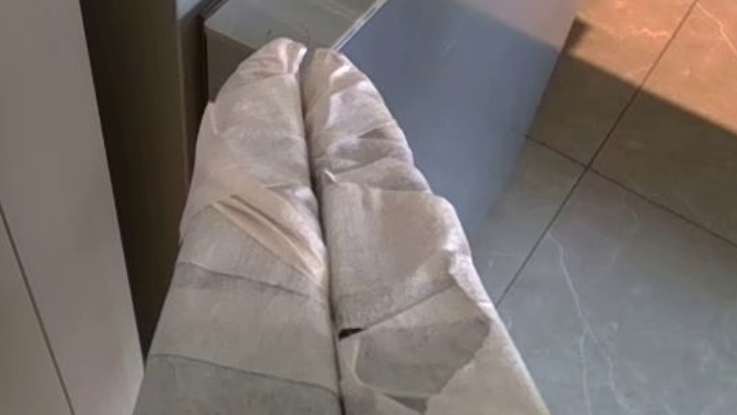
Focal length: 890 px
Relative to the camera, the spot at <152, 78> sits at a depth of 39.3 centimeters.
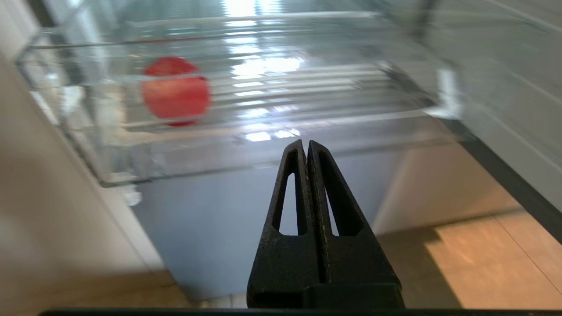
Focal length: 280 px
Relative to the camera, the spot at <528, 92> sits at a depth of 30.0 centimeters.
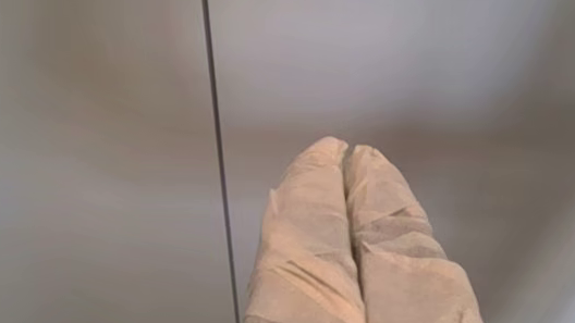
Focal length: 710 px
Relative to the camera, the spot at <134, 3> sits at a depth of 48.7 centimeters.
